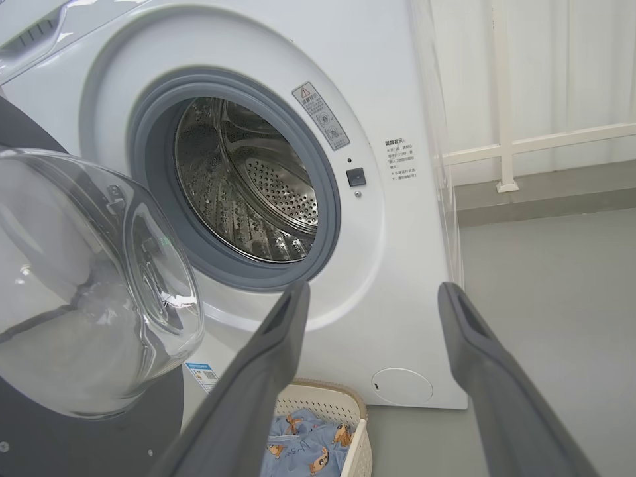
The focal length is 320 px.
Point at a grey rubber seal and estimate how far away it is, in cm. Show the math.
Pixel: (192, 83)
Edges: (168, 76), (307, 279)
Size in pixels = sqrt((307 - 168)**2 + (279 - 76)**2) = 246 px
Physical size ~ 31.9 cm
Distance from the camera = focal length * physical size / size in pixels = 320 * 31.9 / 246 = 41.5 cm
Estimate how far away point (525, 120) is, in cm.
101.6
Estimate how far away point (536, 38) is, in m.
0.899
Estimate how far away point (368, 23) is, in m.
0.296
